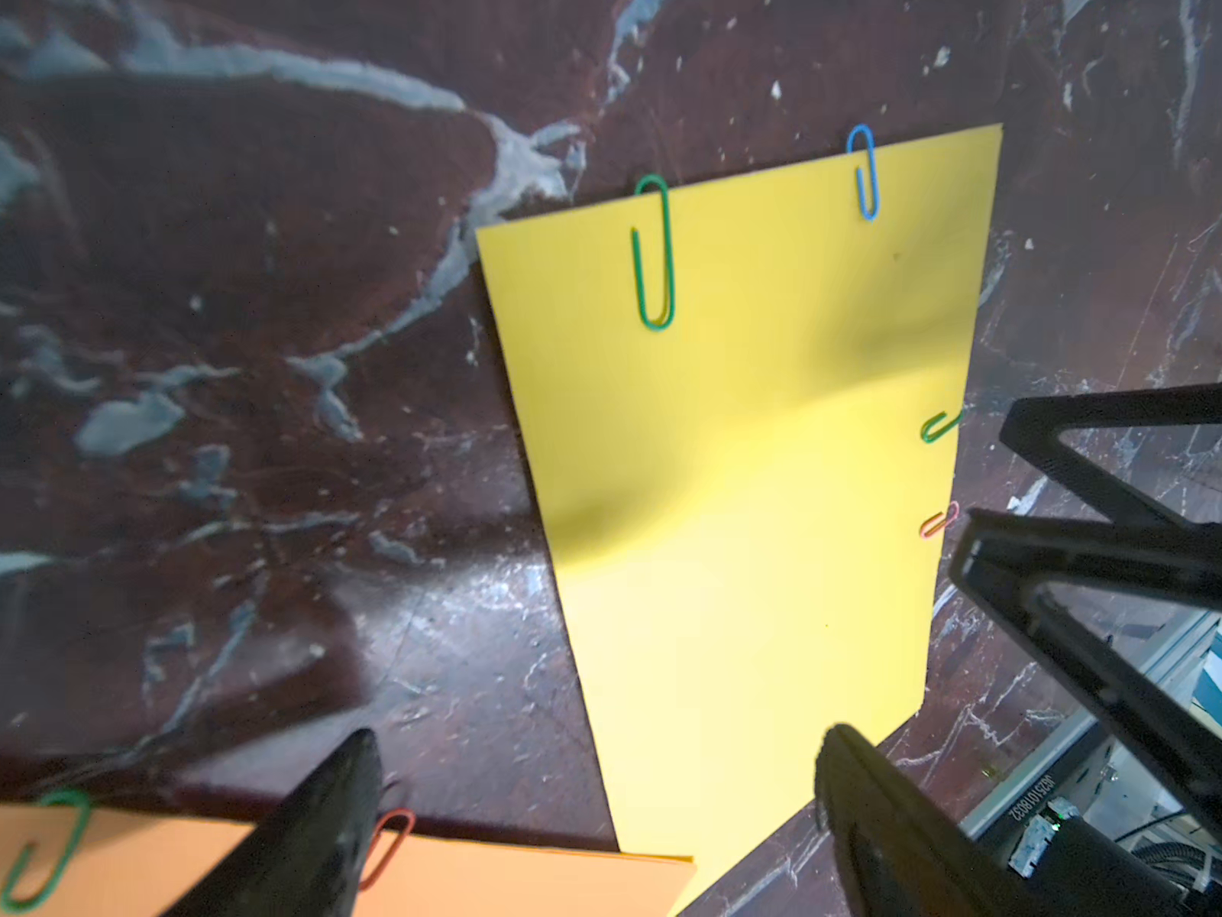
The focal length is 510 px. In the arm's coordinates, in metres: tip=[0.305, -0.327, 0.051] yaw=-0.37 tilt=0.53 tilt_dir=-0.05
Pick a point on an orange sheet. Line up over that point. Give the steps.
Orange sheet: pixel (505, 880)
Going straight down, the gripper lands at: (535, 644)
Error right in the picture ≈ -0.011 m
Error up in the picture ≈ -0.065 m
Picture right, in the arm's axes = (cos(yaw), sin(yaw)) = (cos(-0.37), sin(-0.37)) = (0.932, -0.362)
Picture up, in the arm's axes = (-sin(yaw), cos(yaw)) = (0.362, 0.932)
Move = error right · picture right + error up · picture up = -0.011 · (0.932, -0.362) + (-0.065) · (0.362, 0.932) = (-0.034, -0.057) m
Target = tip + move = (0.305, -0.327) + (-0.034, -0.057) = (0.271, -0.384) m
Distance to move = √((-0.034)² + (-0.057)²) = 0.066 m
Lined up before moving (within 0.02 m)? 0.066 ≥ 0.02, so no
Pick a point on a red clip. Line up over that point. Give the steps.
Red clip: pixel (392, 849)
Going straight down, the gripper lands at: (535, 644)
Error right in the picture ≈ -0.037 m
Error up in the picture ≈ -0.038 m
Picture right, in the arm's axes = (cos(yaw), sin(yaw)) = (cos(-0.37), sin(-0.37)) = (0.932, -0.362)
Picture up, in the arm's axes = (-sin(yaw), cos(yaw)) = (0.362, 0.932)
Move = error right · picture right + error up · picture up = -0.037 · (0.932, -0.362) + (-0.038) · (0.362, 0.932) = (-0.048, -0.022) m
Target = tip + move = (0.305, -0.327) + (-0.048, -0.022) = (0.257, -0.349) m
Distance to move = √((-0.048)² + (-0.022)²) = 0.053 m
Lined up before moving (within 0.02 m)? 0.053 ≥ 0.02, so no
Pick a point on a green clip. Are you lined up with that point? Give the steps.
Green clip: pixel (46, 850)
Going straight down, the gripper lands at: (535, 644)
Error right in the picture ≈ -0.087 m
Error up in the picture ≈ -0.008 m
Picture right, in the arm's axes = (cos(yaw), sin(yaw)) = (cos(-0.37), sin(-0.37)) = (0.932, -0.362)
Picture up, in the arm's axes = (-sin(yaw), cos(yaw)) = (0.362, 0.932)
Move = error right · picture right + error up · picture up = -0.087 · (0.932, -0.362) + (-0.008) · (0.362, 0.932) = (-0.084, 0.024) m
Target = tip + move = (0.305, -0.327) + (-0.084, 0.024) = (0.221, -0.303) m
Distance to move = √((-0.084)² + 0.024²) = 0.087 m
Lined up (within 0.02 m)? 0.087 ≥ 0.02, so no
